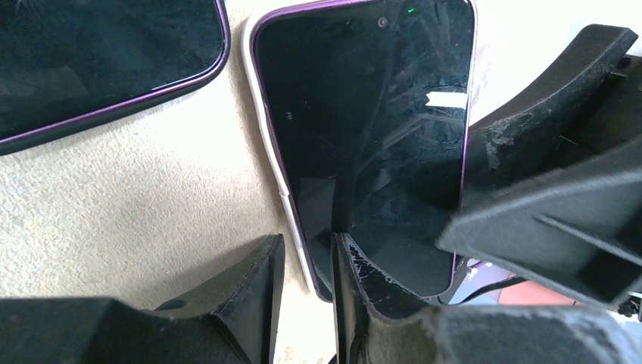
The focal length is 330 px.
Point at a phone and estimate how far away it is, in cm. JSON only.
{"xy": [359, 64], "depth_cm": 11.9}
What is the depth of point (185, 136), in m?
0.107
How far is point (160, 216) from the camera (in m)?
0.109
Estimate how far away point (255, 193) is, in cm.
13.6
